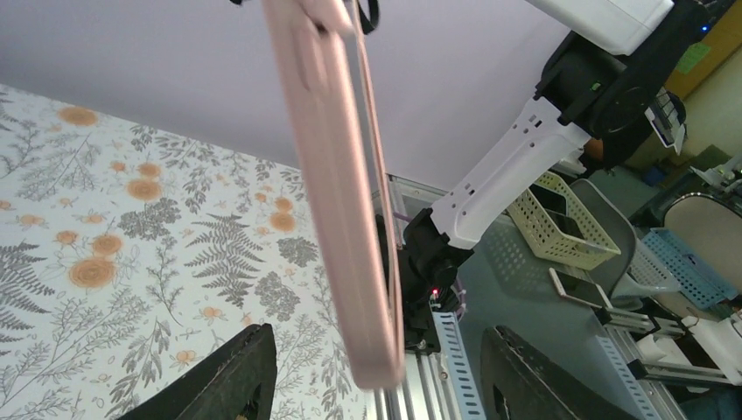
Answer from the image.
How far is the case at (x=336, y=174) laterally from where the fingertips are (millimetres)?
Left by 8mm.
Give the vertical distance between the gripper's pointing direction and the case at (x=336, y=174) in the hand-mounted camera view.
A: down by 48mm
B: up by 48mm
B: up by 48mm
What is the depth value of the case at (x=336, y=174)?
A: 38mm
B: 70mm
B: 70mm
